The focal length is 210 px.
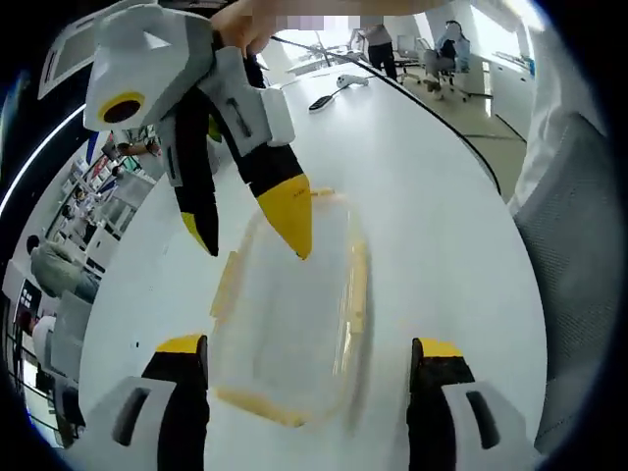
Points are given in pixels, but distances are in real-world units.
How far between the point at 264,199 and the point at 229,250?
0.714 ft

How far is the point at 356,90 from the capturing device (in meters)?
0.555

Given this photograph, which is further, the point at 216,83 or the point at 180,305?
the point at 180,305

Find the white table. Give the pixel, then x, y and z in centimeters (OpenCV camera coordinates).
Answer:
(432, 196), at (15.3, -5.8, 22.3)

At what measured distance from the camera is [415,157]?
10.74 inches

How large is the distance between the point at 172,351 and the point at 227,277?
0.661 feet

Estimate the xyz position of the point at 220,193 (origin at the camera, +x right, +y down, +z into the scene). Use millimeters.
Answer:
(-196, -108, 415)

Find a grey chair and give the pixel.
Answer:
(579, 235)

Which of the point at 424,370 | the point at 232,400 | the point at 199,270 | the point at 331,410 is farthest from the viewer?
the point at 199,270

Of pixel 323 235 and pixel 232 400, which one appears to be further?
pixel 323 235

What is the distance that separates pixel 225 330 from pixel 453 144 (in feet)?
1.451

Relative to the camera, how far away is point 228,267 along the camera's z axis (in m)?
0.274

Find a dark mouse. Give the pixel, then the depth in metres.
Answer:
[324, 101], 0.523 metres

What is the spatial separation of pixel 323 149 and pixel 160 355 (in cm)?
39.0

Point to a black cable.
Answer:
(422, 108)

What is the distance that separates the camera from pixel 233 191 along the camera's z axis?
0.395 metres

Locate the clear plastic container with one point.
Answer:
(289,314)

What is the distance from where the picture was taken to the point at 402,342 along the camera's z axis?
5.94 inches

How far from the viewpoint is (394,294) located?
17.8 cm

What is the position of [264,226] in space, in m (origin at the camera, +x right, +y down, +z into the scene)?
(-0.066, -0.025, 0.295)

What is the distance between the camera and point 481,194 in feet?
0.643

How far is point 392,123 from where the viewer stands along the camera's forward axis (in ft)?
1.165
